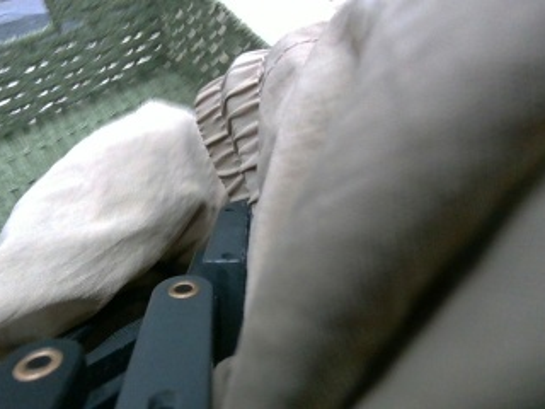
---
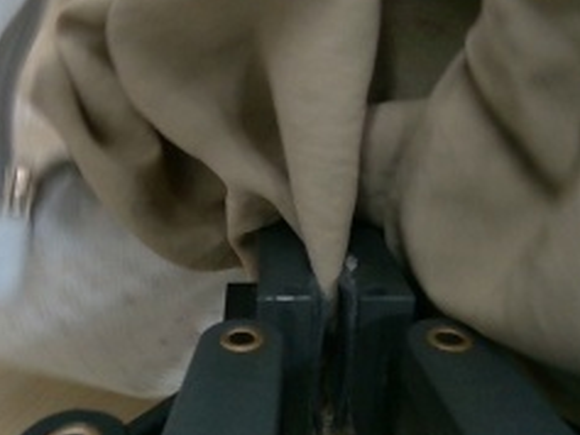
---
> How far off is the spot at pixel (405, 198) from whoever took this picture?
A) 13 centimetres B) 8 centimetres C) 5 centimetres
B) 8 centimetres
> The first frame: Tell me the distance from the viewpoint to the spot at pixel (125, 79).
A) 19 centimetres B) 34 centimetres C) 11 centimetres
B) 34 centimetres
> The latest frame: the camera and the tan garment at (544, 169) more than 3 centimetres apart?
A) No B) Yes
B) Yes
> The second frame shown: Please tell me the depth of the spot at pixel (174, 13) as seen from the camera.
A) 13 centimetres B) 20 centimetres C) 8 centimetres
C) 8 centimetres
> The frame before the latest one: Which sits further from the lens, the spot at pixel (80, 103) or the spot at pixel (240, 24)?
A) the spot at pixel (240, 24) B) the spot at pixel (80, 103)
B) the spot at pixel (80, 103)
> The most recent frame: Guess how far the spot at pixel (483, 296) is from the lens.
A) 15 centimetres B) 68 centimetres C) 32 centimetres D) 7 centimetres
D) 7 centimetres
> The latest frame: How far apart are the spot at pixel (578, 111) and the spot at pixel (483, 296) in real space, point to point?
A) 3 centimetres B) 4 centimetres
A) 3 centimetres
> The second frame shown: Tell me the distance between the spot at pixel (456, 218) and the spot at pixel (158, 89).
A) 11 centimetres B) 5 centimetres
B) 5 centimetres
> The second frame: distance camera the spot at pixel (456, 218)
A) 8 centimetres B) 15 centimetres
A) 8 centimetres
